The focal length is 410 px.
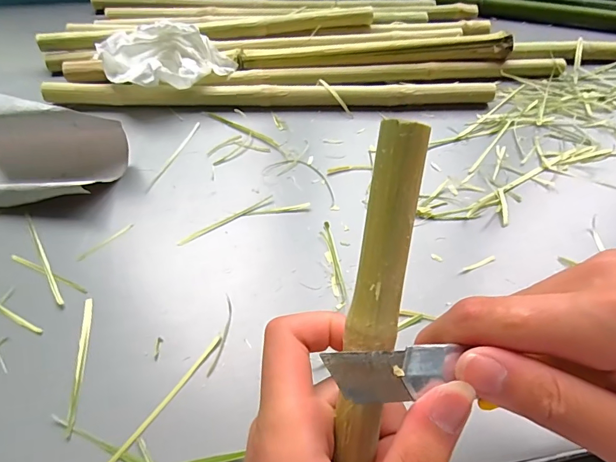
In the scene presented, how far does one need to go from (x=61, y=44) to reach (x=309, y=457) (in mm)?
514

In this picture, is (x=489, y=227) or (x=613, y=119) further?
(x=613, y=119)

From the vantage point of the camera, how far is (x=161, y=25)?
0.405 meters

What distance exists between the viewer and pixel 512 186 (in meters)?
0.351

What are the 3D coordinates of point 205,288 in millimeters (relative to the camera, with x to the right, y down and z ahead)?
(-71, 40, 286)

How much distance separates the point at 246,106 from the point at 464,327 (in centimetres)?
33.5

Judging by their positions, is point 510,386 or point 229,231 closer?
point 510,386

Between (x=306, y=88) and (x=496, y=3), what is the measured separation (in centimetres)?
33.9

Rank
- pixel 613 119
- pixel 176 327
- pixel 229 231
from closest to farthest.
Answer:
pixel 176 327
pixel 229 231
pixel 613 119

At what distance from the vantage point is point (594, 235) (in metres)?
0.318

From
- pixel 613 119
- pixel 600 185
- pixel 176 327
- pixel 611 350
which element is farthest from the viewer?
pixel 613 119

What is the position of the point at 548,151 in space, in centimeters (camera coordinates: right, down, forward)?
(22.3, -7.4, 38.2)

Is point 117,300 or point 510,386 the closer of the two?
point 510,386

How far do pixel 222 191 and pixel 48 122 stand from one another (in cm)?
15.0

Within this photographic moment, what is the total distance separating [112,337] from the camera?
0.861ft

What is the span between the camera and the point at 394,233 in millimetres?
145

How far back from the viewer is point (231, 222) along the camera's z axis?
0.326m

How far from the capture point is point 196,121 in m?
0.412

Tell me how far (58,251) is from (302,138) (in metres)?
0.228

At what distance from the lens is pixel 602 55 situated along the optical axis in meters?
0.479

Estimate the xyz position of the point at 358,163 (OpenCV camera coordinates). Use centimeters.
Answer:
(4.6, -6.0, 37.1)

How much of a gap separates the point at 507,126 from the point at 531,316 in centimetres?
31.6

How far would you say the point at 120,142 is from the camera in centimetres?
35.7
